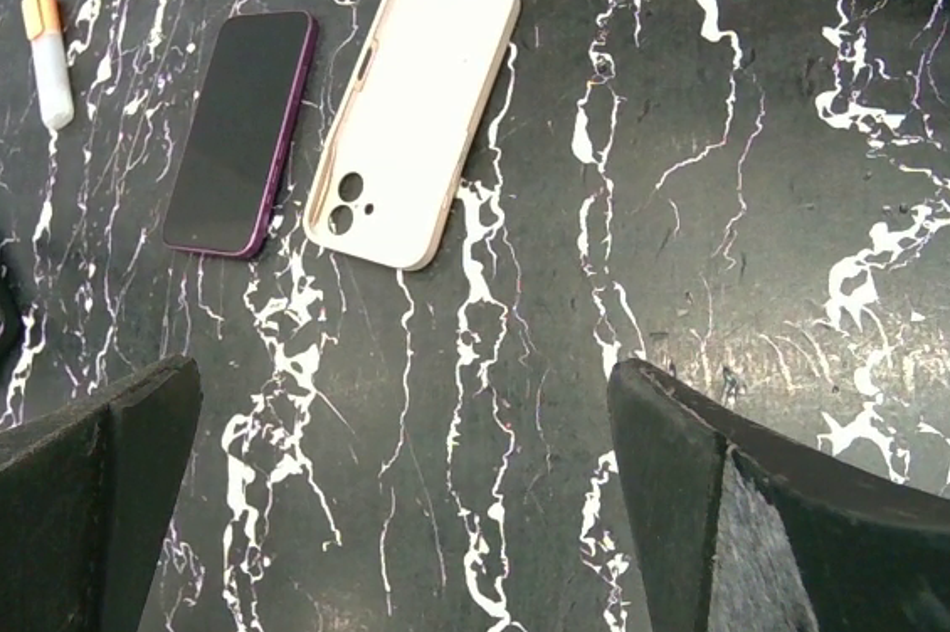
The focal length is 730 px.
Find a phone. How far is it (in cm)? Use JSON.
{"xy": [251, 94], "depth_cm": 41.5}
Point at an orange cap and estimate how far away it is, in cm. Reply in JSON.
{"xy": [37, 4], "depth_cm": 52.0}
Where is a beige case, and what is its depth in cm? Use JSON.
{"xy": [434, 49], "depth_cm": 36.7}
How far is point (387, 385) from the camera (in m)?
0.342
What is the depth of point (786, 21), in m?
0.296
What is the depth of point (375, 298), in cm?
35.6
